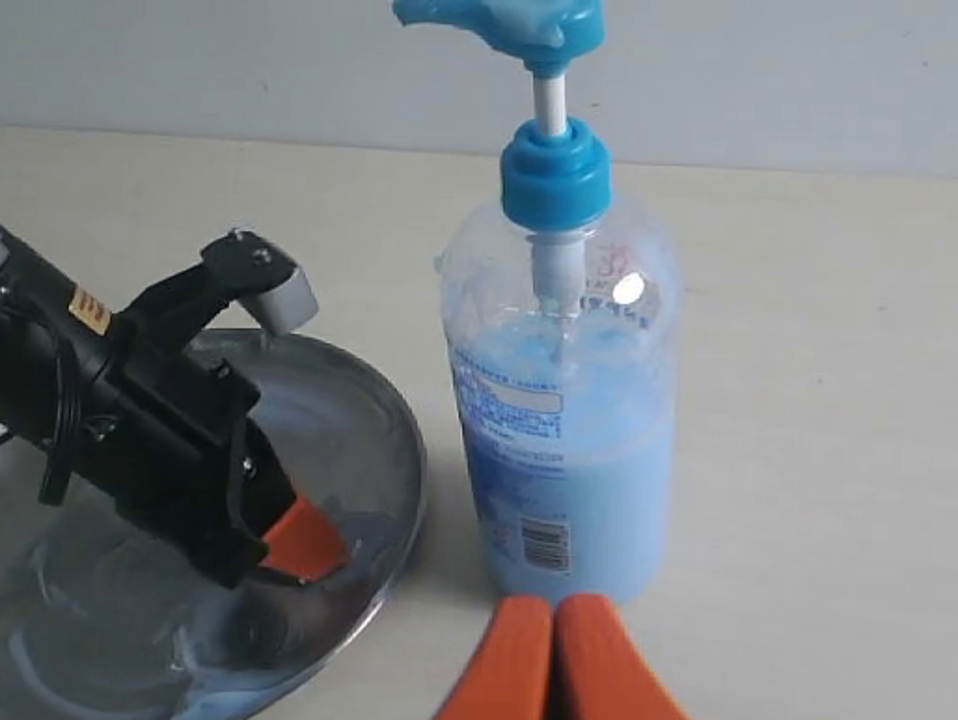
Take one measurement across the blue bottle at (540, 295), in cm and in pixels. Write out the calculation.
True size ≈ 8.4 cm
Edge pixels: (440, 312), (679, 274)
Apparent size = sqrt((679 - 440)^2 + (312 - 274)^2) = 242 px
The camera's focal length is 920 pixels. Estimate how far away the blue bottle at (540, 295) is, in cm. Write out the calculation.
Distance from the camera = focal length * true size / apparent size = 920 * 8.4 / 242 = 31.9 cm
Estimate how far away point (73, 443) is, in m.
0.332
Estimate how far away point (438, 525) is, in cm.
45.3
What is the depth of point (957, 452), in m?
0.465
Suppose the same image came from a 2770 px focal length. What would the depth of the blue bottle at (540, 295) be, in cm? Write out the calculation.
Distance from the camera = focal length * true size / apparent size = 2770 * 8.4 / 242 = 96.1 cm
